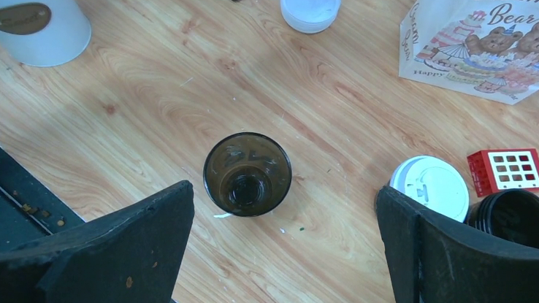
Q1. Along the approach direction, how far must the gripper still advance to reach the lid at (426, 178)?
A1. around 4.5 inches

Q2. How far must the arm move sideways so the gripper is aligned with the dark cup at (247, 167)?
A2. left: 2.3 inches

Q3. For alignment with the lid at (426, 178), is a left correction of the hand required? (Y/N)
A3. N

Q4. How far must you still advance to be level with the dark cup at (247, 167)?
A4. around 6.1 inches

